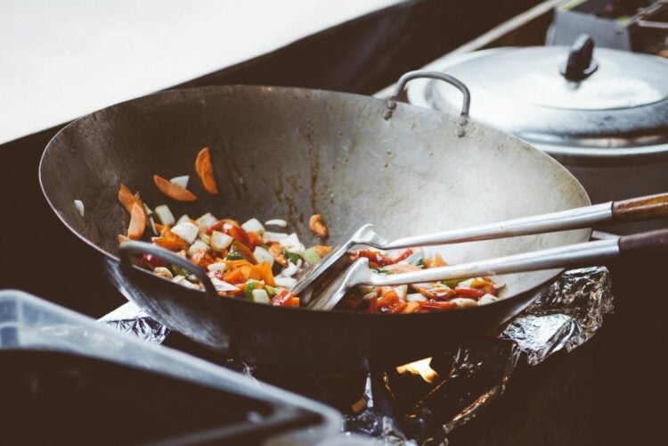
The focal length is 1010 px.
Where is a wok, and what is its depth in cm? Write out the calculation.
Location: (302, 185)
Opposite edges: (44, 180), (587, 229)
Size in the image = sqrt((587 - 44)^2 + (229 - 180)^2) = 545 px
True size: about 48.9 cm
Depth = focal length * true size / size in the image = 1010 * 48.9 / 545 = 90.6 cm
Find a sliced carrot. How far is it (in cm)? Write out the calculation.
Location: (206, 171)
Opposite edges: (200, 150), (214, 194)
Size in the image = sqrt((214 - 200)^2 + (194 - 150)^2) = 46 px
True size: about 4.3 cm
Depth = focal length * true size / size in the image = 1010 * 4.3 / 46 = 94.4 cm
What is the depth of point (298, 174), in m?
0.965
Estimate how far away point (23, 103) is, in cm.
88.5
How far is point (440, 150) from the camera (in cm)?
92.2
